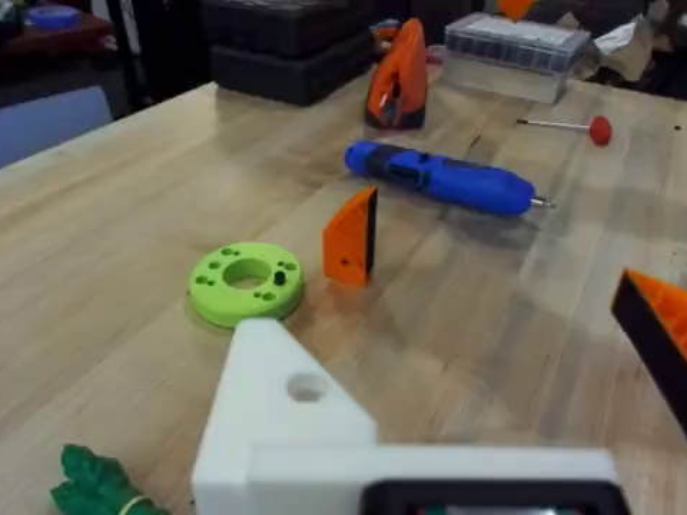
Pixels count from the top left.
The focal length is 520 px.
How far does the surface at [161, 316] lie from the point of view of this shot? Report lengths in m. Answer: about 0.408m
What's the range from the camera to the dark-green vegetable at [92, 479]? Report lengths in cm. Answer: about 27.3cm
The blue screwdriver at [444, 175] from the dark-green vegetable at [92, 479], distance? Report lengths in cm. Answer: about 39.2cm
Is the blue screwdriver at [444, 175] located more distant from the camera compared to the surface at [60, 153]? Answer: nope
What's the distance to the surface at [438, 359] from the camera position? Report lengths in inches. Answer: about 14.7in
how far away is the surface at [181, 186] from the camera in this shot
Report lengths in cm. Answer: about 56.6cm
